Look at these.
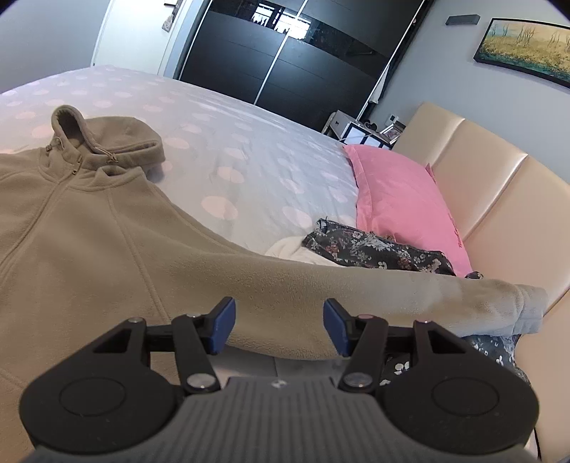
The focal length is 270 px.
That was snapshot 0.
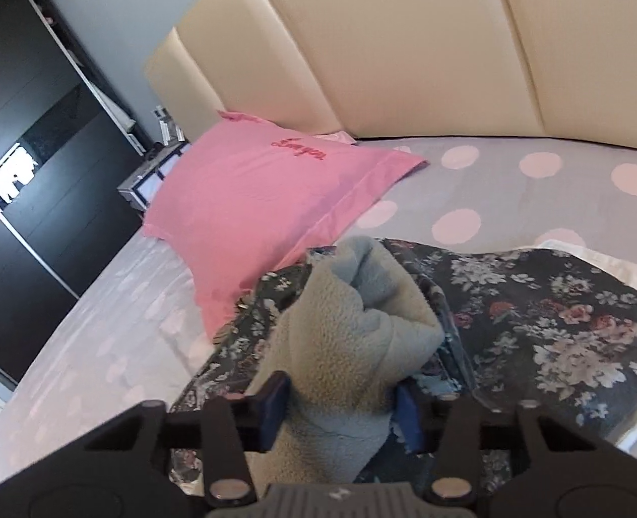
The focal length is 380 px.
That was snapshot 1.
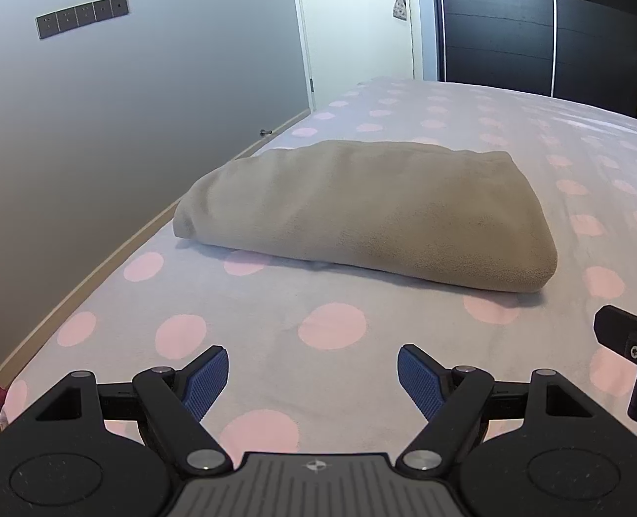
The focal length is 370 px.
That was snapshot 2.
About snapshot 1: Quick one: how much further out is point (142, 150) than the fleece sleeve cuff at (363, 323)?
1.992 metres.
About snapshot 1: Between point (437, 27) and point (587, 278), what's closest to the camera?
Point (587, 278).
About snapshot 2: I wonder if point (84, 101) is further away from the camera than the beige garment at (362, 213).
Yes.
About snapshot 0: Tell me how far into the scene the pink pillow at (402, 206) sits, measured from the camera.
0.737 metres.
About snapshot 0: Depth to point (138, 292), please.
0.260 metres.
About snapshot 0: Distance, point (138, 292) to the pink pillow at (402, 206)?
0.724 metres.
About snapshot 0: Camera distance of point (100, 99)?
0.657 metres.
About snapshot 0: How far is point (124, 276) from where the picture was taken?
0.267 metres.
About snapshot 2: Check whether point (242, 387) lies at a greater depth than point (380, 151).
No.
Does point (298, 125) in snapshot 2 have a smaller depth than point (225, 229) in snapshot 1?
No.
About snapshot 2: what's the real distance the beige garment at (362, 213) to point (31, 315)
1.298 metres.
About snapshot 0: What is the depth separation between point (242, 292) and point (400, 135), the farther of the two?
1.213 metres.
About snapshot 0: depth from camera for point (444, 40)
1.293 metres.
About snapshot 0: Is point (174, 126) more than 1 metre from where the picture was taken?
No.
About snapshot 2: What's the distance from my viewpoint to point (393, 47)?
2.132 metres.
